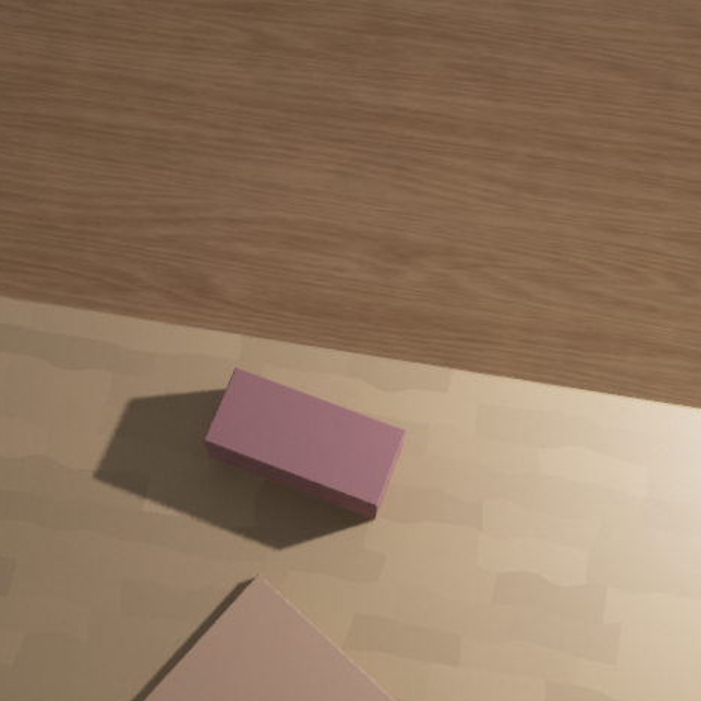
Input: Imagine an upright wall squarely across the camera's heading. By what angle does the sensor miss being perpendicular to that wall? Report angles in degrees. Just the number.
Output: 19
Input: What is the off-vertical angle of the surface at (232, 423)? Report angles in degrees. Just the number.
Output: 90
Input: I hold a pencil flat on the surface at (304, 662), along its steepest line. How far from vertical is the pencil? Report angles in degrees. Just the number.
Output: 90
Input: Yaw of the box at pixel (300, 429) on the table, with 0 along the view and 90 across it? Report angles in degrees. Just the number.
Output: 71
